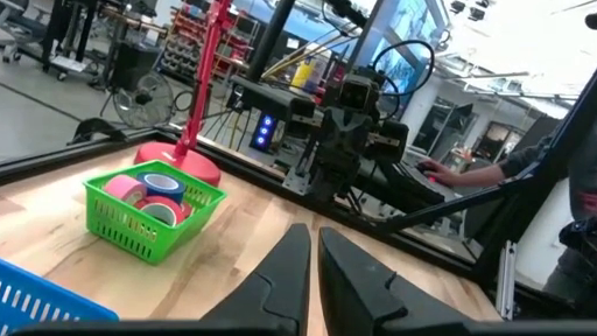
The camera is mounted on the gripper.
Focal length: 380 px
Q: Find the depth of the point at [177, 250]. Answer in a sentence.
A: The depth of the point at [177, 250] is 46.3 cm.
Q: Let me know the depth of the point at [26, 175]. Answer in a sentence.
A: From the lens, the point at [26, 175] is about 46.2 cm away.
Q: What is the Euclidean distance between the point at [26, 175] and the point at [339, 183]? Answer in a sentence.
A: As the crow flies, the point at [26, 175] to the point at [339, 183] is 53.8 cm.
Q: delta depth the point at [339, 183] vs the point at [19, 271]? Answer in a sentence.
A: Behind the point at [19, 271], at a greater camera distance, sits the point at [339, 183], by 53.0 cm.
Q: Please tell me the depth of the point at [41, 303] as seen from the camera. Answer in a sentence.
A: The point at [41, 303] sits 25.2 cm from the camera.
Q: I need to know which of the point at [47, 233] and the point at [169, 128] is farther from the camera. Answer in a sentence.
A: Ranking the point at [47, 233] and the point at [169, 128] by depth, the farther comes out as the point at [169, 128].
